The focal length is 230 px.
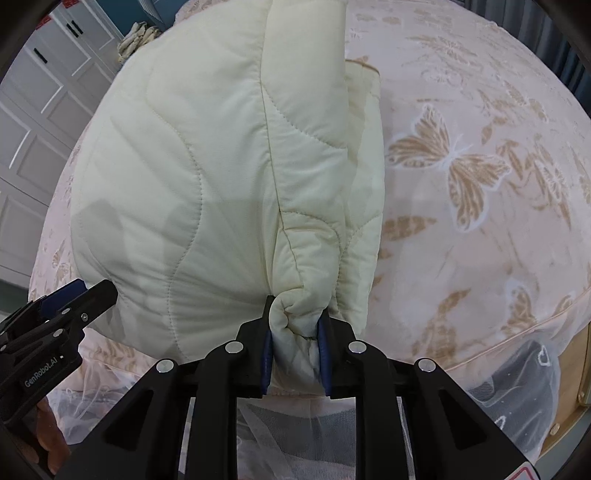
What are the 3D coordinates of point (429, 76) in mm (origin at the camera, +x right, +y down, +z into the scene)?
(173, -225, 197)

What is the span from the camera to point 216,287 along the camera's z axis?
4.29 inches

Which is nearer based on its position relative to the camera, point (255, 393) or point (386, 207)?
point (255, 393)

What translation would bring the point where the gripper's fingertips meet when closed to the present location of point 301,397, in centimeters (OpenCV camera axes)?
(0.3, 7.1, 1.2)

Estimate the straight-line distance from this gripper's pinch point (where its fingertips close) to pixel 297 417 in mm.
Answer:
89

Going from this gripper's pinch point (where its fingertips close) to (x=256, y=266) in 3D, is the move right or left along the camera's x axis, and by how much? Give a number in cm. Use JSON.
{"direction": "left", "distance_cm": 2.0}

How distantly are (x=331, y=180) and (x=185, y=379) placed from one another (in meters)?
0.100

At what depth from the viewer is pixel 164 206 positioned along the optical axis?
0.096 m

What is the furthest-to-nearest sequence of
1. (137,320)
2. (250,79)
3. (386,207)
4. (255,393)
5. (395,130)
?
(395,130)
(386,207)
(137,320)
(250,79)
(255,393)

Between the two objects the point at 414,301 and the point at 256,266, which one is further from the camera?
the point at 414,301

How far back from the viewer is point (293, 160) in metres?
0.095

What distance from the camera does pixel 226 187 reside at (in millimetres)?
97

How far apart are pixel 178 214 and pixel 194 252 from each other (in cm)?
2.0

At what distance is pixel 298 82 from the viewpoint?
0.293 feet

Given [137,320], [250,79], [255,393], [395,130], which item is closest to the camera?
[255,393]

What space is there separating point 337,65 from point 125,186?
0.428ft

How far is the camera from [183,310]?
0.358 feet

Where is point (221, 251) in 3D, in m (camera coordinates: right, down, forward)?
(-0.036, 0.001, 0.104)

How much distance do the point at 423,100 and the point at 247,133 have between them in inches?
8.52

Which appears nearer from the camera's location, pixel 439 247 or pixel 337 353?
pixel 337 353

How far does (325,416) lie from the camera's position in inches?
5.19

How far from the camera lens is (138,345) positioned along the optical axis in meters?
0.118

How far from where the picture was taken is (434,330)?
5.10 inches

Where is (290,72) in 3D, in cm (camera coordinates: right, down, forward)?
(-0.3, -8.7, 8.9)

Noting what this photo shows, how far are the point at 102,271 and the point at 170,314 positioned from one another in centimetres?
6.3

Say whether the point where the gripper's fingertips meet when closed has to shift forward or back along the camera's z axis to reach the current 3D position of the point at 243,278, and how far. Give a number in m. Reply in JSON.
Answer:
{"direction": "back", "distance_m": 0.020}

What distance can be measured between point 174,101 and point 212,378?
12.3 centimetres
